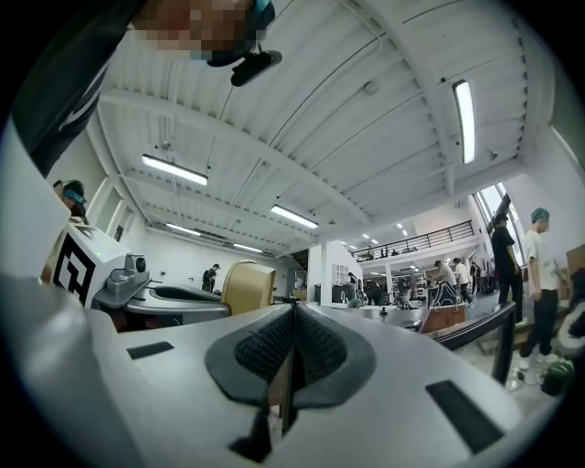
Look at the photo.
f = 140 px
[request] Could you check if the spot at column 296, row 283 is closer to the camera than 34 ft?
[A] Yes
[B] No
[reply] [A] Yes
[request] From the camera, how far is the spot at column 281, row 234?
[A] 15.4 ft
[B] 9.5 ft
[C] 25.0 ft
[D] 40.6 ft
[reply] [A] 15.4 ft
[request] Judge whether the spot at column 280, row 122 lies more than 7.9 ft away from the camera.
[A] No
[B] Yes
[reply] [A] No
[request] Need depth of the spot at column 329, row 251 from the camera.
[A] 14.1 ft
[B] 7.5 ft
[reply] [A] 14.1 ft
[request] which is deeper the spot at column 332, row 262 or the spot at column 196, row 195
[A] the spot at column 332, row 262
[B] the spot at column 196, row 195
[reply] [A] the spot at column 332, row 262
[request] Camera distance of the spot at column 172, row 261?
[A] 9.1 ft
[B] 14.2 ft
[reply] [B] 14.2 ft
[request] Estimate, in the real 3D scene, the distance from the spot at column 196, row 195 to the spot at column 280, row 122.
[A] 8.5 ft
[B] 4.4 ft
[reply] [A] 8.5 ft
